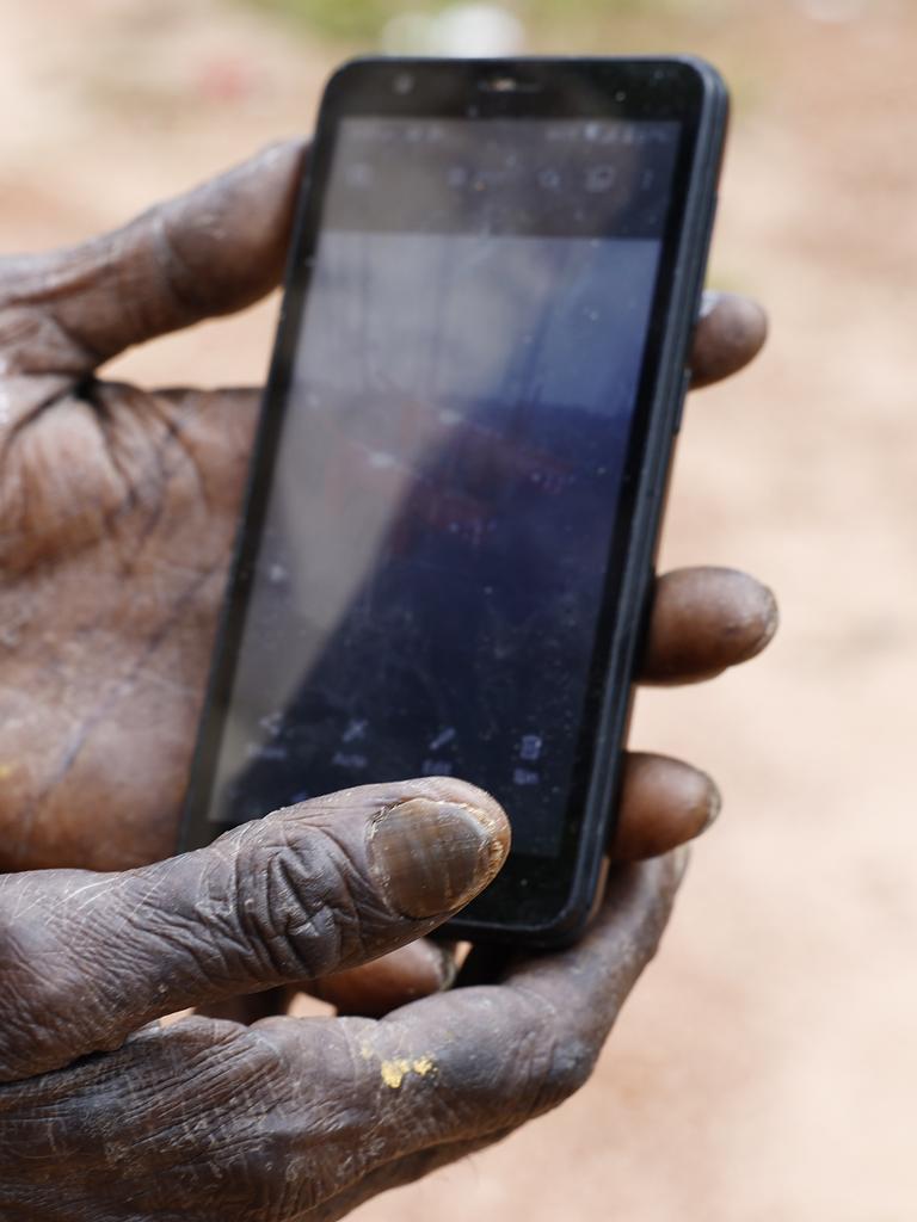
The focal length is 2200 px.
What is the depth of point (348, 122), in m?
0.38
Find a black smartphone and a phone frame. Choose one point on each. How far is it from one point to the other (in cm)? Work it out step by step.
Black smartphone: pixel (469, 456), depth ≈ 35.6 cm
Phone frame: pixel (651, 450), depth ≈ 34.0 cm
Difference across the image ≈ 2.8 cm
Depth difference = 35.6 − 34.0 = 1.6 cm
Total distance = √(difference across the image² + depth difference²) = √(2.8² + 1.6²) = 3.2 cm
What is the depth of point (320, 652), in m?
0.35
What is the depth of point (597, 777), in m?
0.33
